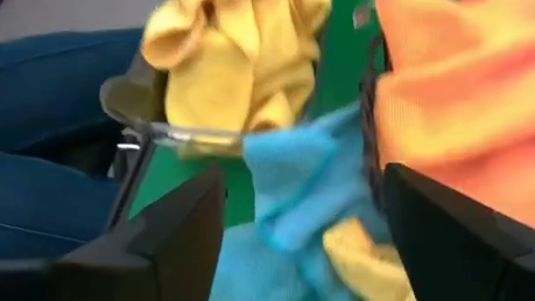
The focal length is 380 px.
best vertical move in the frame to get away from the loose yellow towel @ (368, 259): up
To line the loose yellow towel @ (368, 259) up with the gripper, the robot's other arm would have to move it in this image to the left.
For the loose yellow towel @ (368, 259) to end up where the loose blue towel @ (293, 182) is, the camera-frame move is 1.9in left, 1.9in up and 0.3in forward.
